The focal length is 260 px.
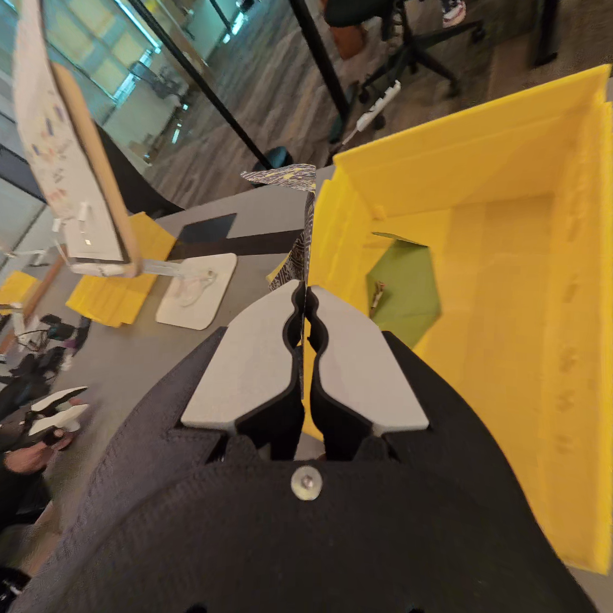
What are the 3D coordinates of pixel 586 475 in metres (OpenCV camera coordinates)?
(0.122, 0.073, 0.112)

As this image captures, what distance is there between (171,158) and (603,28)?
4.605 m

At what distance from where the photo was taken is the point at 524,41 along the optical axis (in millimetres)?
1214

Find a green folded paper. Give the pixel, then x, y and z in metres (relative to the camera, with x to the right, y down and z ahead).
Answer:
(406, 291), at (0.110, -0.016, 0.283)

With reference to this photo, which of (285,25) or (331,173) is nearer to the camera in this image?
(331,173)

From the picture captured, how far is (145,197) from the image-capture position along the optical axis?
1.265m

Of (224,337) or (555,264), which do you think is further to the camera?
(555,264)

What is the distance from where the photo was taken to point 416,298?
0.274m

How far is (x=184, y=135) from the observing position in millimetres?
4174

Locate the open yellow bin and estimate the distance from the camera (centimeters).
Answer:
(517, 265), 23.8 centimeters

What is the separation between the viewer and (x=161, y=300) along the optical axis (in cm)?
62.9

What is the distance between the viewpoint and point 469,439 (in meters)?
0.061

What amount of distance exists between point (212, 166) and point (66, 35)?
12.558 feet

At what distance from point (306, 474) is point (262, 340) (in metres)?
0.045

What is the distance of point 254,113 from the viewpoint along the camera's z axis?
9.277 feet

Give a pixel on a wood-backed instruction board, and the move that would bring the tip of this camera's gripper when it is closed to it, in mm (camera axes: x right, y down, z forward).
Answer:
(76, 185), offset (-310, -152, 203)

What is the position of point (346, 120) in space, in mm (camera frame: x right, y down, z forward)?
(271, -1267, 1753)

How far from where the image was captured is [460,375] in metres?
0.229

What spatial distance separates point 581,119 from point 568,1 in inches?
74.00

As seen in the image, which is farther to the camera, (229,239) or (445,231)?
(229,239)
